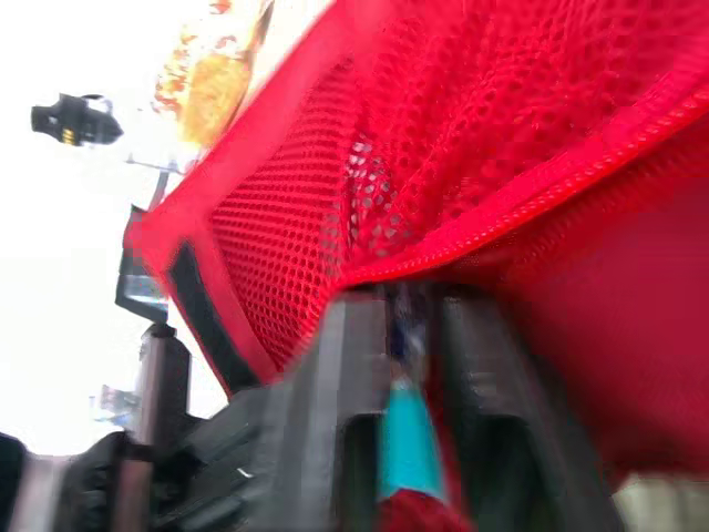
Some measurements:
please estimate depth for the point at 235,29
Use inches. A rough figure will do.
The z-distance from the camera to the point at 235,29 is 14 in.
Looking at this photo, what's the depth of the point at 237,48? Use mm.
Relative to the camera, the point at 237,48 sits at a depth of 364 mm.
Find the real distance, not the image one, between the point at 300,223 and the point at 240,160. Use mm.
The point at 240,160 lies at a distance from the point at 300,223 of about 49 mm.
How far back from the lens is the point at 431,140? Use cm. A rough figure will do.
The point at 431,140 lies at roughly 10 cm from the camera.
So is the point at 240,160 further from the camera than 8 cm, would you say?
Yes.
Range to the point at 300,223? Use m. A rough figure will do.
In camera coordinates, the point at 300,223 has a depth of 0.13 m.
